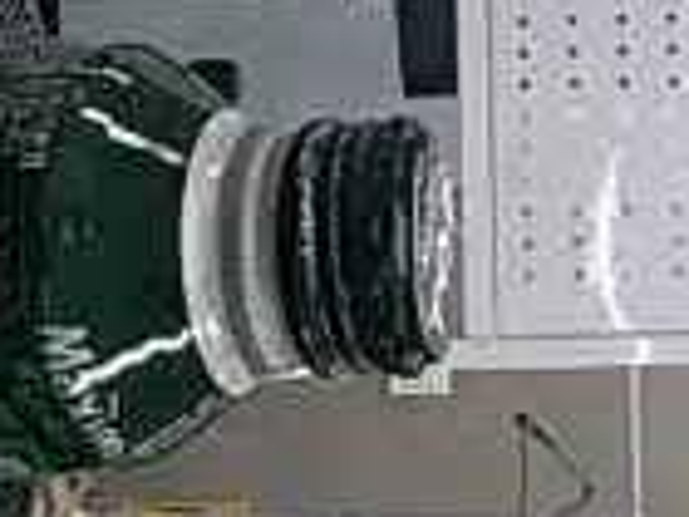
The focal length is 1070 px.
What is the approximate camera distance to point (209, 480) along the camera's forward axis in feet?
7.234

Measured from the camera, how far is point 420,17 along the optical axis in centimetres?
150.1

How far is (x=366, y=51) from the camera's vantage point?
224.0 cm

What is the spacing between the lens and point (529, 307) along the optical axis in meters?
0.511

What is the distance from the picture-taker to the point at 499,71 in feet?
1.733

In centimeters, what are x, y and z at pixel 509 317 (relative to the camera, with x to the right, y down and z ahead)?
(7.9, 2.8, 50.8)

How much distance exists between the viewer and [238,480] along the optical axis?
2.196 meters

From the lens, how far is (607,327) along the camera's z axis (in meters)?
0.505

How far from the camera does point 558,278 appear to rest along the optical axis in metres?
0.514

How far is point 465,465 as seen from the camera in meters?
2.132

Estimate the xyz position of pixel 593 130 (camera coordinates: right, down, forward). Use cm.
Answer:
(12.3, -6.3, 51.9)
